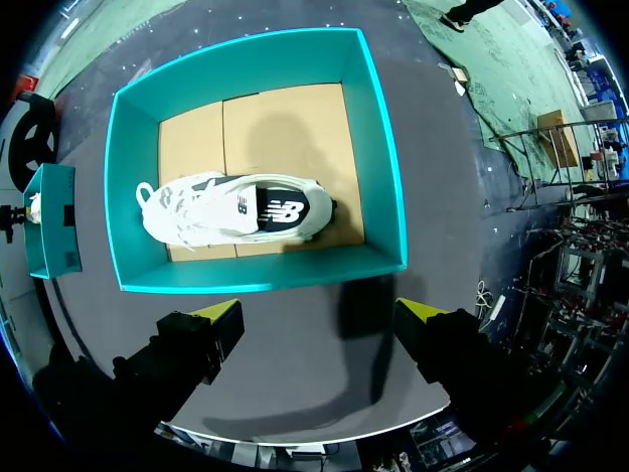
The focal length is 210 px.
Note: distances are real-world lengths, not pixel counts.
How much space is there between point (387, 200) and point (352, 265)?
8.1 centimetres

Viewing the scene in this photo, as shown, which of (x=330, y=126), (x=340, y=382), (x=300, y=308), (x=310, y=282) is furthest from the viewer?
(x=340, y=382)

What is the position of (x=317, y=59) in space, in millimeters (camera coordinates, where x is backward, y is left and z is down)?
(-231, -4, -254)

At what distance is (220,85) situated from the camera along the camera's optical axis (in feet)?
0.82

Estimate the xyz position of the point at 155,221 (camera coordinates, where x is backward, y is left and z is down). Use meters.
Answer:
(-0.246, 0.230, -0.018)

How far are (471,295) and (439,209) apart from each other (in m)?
0.23

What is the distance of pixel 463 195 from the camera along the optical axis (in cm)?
34.6

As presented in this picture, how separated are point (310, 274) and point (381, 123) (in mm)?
176

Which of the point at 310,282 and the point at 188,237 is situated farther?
the point at 188,237

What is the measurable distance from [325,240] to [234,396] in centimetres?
43.5

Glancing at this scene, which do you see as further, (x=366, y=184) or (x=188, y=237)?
(x=366, y=184)

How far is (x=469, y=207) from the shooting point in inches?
13.79

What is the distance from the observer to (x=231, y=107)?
0.981 ft

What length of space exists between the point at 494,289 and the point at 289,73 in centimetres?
193.0

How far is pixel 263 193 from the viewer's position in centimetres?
27.5

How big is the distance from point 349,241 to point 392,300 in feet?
0.47

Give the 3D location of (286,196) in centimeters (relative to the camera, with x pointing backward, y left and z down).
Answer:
(-27.9, 3.7, -5.2)

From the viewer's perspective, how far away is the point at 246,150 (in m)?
0.31

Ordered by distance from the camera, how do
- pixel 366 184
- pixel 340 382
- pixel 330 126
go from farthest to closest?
pixel 340 382, pixel 330 126, pixel 366 184

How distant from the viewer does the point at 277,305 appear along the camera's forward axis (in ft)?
1.16

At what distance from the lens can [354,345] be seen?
37.1 cm

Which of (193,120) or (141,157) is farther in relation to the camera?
(193,120)

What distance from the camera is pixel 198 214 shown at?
0.23 m
